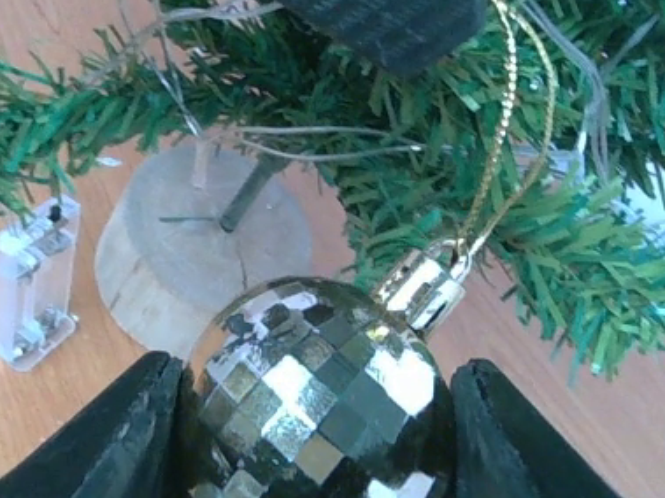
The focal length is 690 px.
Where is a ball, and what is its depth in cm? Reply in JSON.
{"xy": [314, 460], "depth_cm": 7.7}
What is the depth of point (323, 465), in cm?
7.6
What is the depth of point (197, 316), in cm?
29.4
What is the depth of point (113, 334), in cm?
31.5
